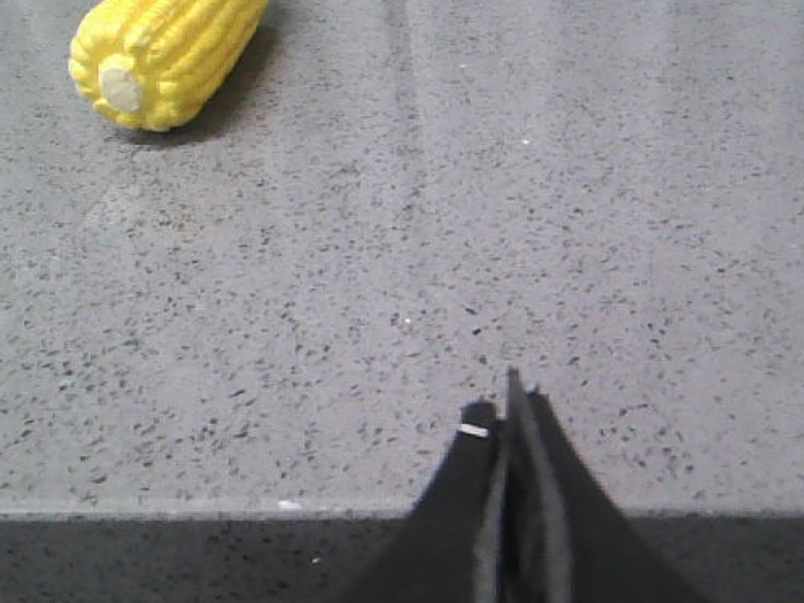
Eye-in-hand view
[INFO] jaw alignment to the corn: 12.7 centimeters to the left, 3.6 centimeters up
